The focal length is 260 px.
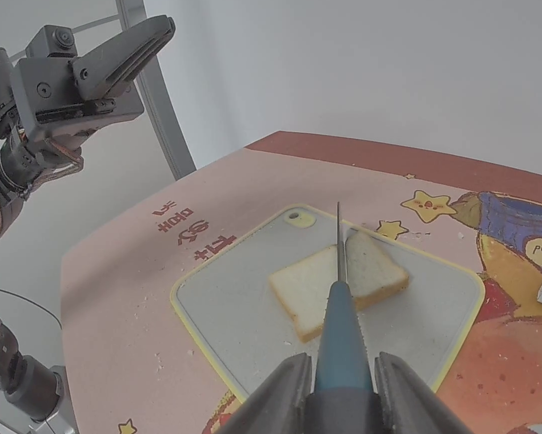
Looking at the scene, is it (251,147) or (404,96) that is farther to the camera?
(251,147)

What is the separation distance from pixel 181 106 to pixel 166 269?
3.642 feet

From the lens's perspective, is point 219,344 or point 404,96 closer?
point 219,344

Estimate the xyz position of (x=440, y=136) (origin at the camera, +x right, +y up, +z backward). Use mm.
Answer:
(275, 140, -358)

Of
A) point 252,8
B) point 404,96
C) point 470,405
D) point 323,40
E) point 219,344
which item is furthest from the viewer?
point 252,8

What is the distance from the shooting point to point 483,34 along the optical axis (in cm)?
22.5

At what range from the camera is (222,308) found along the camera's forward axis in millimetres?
240

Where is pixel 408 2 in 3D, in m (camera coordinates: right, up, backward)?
(0.183, 0.335, -0.285)

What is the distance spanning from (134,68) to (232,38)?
2.149ft

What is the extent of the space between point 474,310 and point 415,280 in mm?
56

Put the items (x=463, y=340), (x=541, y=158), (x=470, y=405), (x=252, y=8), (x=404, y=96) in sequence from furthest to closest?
(x=252, y=8), (x=404, y=96), (x=541, y=158), (x=463, y=340), (x=470, y=405)

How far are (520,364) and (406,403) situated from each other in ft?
0.465

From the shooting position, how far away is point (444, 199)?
0.271 metres

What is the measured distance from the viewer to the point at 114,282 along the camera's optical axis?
33.9 cm

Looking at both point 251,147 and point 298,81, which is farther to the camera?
point 251,147

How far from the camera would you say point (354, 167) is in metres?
0.407

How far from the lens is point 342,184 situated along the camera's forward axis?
369mm

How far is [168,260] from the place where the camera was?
0.340 metres

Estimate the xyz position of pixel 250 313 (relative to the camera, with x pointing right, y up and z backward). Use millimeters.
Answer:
(-20, -84, -224)

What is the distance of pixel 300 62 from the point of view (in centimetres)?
52.5

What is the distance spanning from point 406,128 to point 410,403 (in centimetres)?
45.7

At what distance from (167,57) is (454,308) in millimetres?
1381

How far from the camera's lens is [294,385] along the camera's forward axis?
0.071 metres
